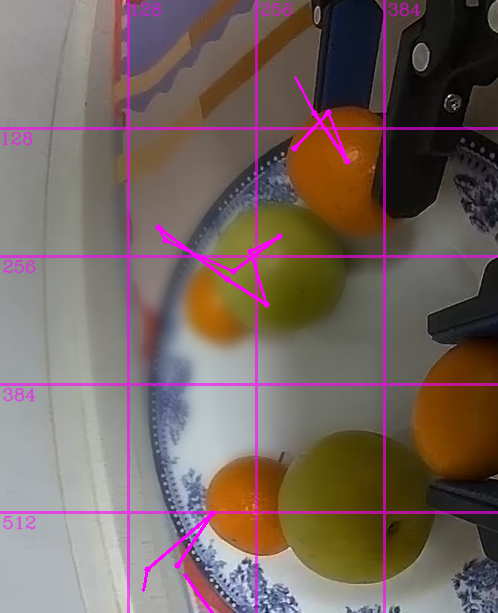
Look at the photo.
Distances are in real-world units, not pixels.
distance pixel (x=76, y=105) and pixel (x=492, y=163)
0.32 m

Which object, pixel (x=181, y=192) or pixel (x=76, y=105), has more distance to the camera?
Pixel (x=76, y=105)

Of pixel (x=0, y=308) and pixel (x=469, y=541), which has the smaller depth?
Pixel (x=469, y=541)

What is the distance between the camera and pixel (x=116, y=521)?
0.23 m

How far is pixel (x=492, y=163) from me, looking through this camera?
0.15 m

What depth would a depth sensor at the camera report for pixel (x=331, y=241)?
0.18 m

